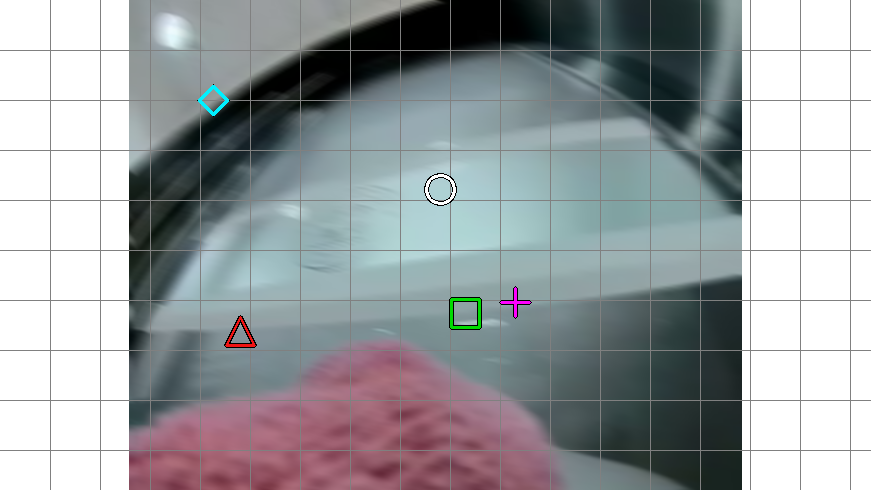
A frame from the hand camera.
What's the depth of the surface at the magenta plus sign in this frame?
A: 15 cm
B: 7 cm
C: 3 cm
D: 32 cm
A
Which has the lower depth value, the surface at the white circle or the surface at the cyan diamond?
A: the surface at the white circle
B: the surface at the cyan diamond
A
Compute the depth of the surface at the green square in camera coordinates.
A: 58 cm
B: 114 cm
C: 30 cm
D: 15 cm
D
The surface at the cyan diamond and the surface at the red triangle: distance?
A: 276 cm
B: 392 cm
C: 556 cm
C
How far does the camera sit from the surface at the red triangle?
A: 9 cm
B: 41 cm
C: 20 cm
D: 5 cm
C
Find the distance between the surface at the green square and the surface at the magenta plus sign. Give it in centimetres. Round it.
3 cm
